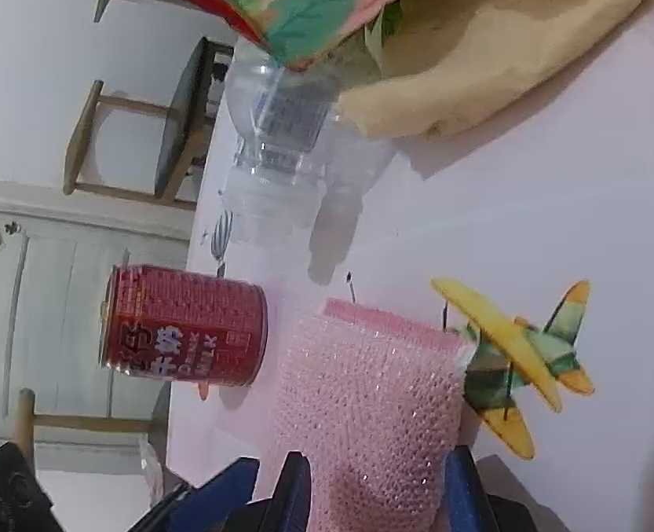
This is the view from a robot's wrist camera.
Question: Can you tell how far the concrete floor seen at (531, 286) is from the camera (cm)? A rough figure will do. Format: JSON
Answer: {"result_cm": null}

Question: The yellow toy plane seen at (521, 364) and pixel (256, 529): which of them is farther from the lens? Format: JSON
Answer: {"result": "yellow toy plane seen at (521, 364)"}

Question: Report the depth value at the beige cloth seen at (545, 34). [cm] A rough figure will do. Format: JSON
Answer: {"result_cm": 12}

